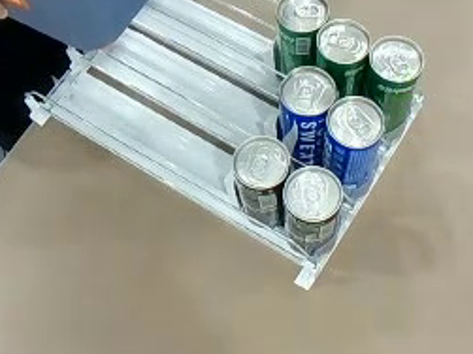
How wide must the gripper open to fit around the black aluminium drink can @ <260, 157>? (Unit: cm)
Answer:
Roughly 4.2 centimetres
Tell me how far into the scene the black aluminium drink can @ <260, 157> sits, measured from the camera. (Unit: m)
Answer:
Roughly 0.601 metres
